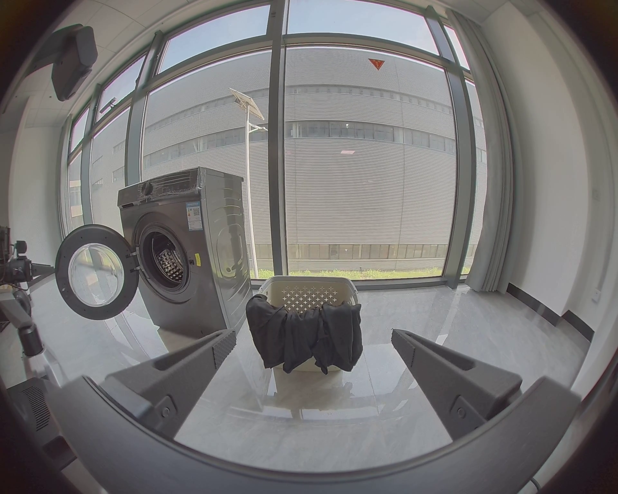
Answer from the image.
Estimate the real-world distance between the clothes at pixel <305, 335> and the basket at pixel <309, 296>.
11.1 inches.
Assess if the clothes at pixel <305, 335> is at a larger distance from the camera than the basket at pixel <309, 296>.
No.
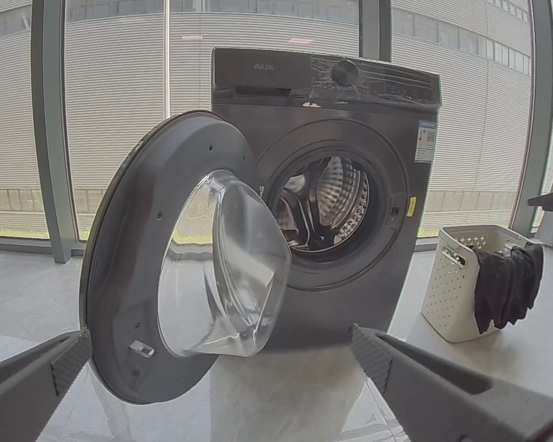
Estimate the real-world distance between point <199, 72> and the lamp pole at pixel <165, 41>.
8.2 inches.
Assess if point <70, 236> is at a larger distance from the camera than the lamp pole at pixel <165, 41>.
Yes.
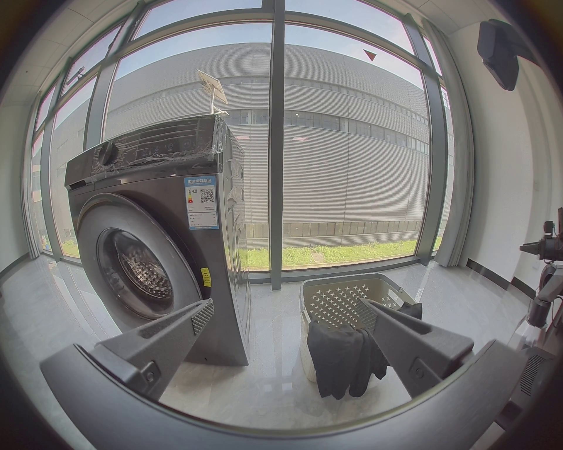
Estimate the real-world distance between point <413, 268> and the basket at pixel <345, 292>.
45.2 inches.
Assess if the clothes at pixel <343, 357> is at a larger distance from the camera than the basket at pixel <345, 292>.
No.
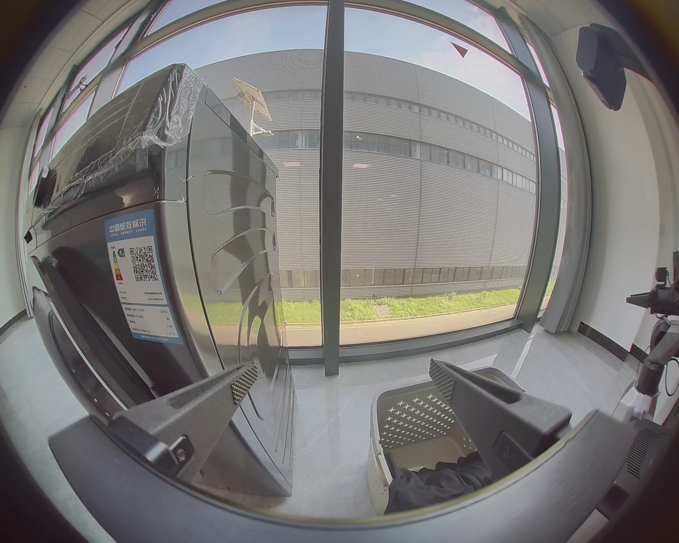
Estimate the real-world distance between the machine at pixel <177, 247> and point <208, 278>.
2.0 inches.
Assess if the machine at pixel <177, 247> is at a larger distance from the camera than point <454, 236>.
No.
